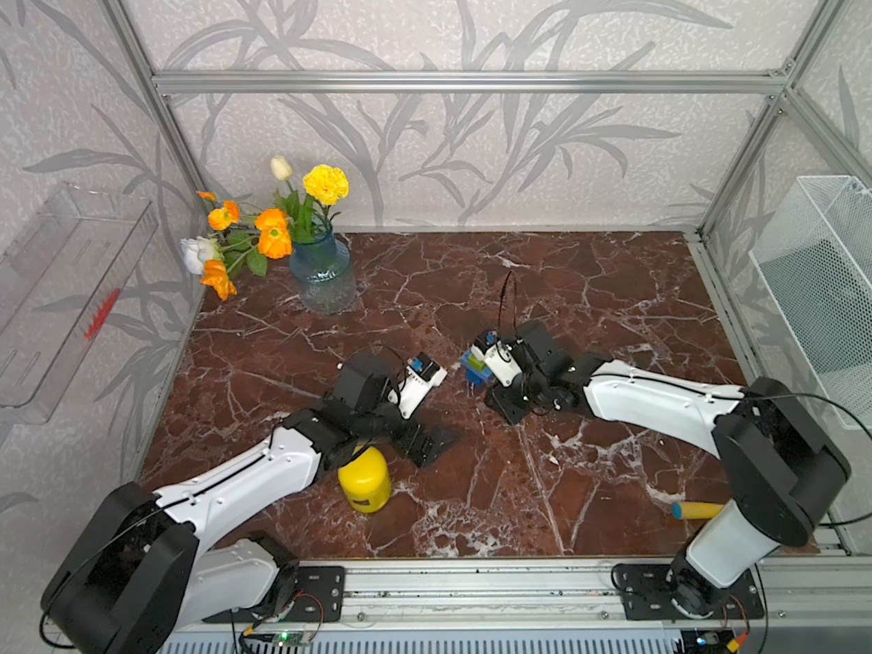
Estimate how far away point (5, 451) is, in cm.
67.1
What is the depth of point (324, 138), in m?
1.084
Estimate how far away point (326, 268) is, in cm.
99.6
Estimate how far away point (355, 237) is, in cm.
121.7
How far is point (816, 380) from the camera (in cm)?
75.5
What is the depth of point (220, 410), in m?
0.946
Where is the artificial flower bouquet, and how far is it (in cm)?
(306, 214), 98.3 cm
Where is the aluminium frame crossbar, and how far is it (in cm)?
(733, 82), 95.4 cm
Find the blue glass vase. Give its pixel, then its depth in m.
(324, 277), 0.994 m
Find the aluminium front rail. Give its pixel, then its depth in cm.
(429, 596), 76.4 cm
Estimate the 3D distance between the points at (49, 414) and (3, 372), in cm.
9.9
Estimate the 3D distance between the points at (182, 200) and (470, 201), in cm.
64.3
